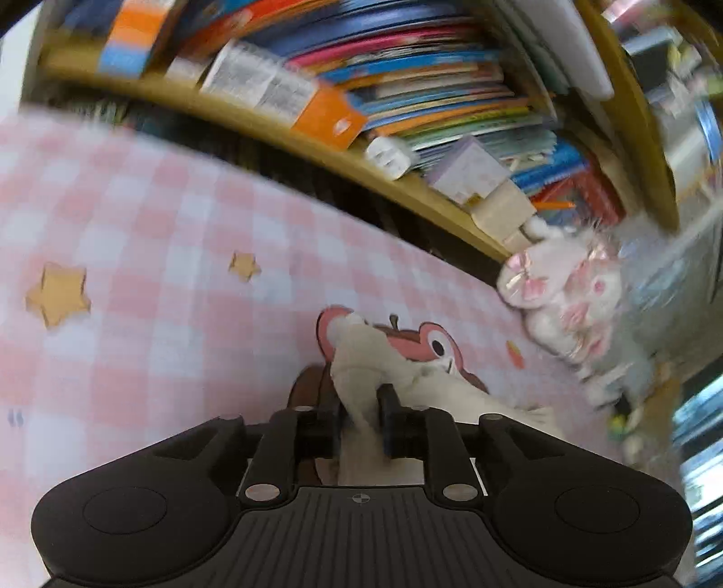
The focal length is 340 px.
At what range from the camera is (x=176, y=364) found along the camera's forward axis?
0.444 feet

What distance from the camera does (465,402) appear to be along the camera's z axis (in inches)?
7.15

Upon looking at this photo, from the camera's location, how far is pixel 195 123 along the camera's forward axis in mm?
243

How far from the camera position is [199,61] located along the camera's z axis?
0.654ft

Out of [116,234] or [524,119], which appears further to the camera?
[524,119]

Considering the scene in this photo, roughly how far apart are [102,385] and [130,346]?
0.023 metres

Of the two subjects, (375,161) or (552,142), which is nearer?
(375,161)

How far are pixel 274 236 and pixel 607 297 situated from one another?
0.427 m

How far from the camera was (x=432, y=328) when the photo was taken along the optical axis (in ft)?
0.919

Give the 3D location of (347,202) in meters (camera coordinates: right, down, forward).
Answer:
(-0.016, -0.107, 0.329)

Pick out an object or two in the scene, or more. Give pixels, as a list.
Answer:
- cream garment (361, 357)

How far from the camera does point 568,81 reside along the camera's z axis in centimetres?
22.7

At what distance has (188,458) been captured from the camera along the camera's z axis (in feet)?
0.218

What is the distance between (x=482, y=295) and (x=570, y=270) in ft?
0.420

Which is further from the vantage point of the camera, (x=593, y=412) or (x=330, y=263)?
(x=593, y=412)

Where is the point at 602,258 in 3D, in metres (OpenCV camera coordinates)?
(0.323, -0.067, 0.368)

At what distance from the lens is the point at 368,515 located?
5.3 cm

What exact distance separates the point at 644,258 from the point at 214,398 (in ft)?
2.412
